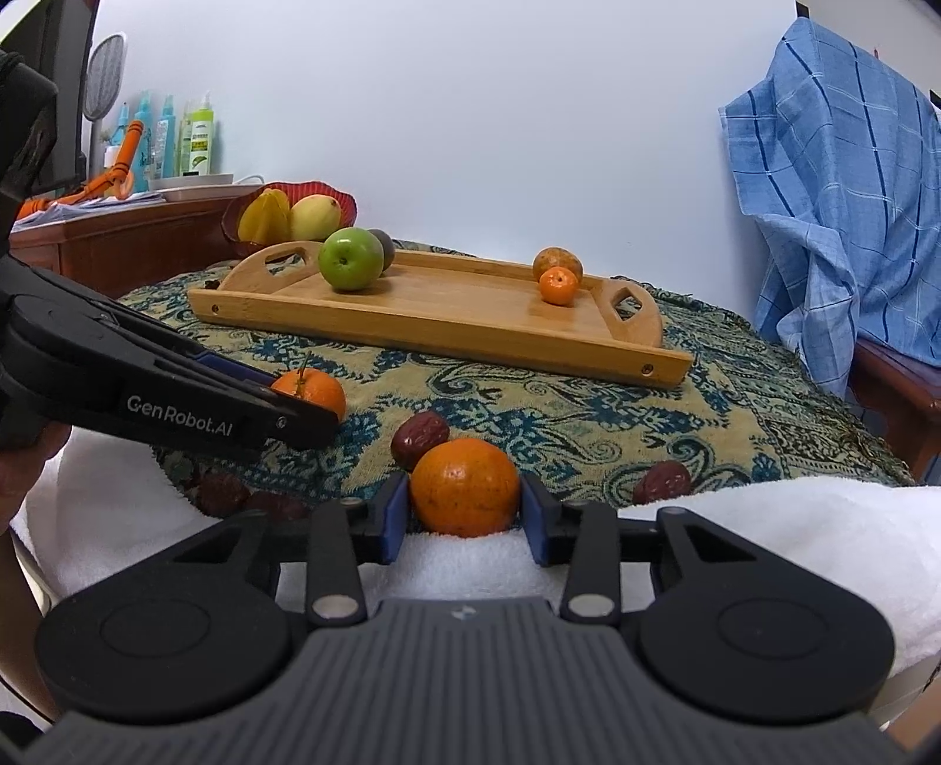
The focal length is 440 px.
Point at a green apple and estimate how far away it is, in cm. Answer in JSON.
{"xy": [351, 253], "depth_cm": 35.6}
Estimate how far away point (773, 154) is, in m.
0.57
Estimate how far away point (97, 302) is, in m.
0.14
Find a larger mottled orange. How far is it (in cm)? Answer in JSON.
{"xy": [465, 484], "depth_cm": 12.4}
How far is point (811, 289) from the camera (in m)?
0.47
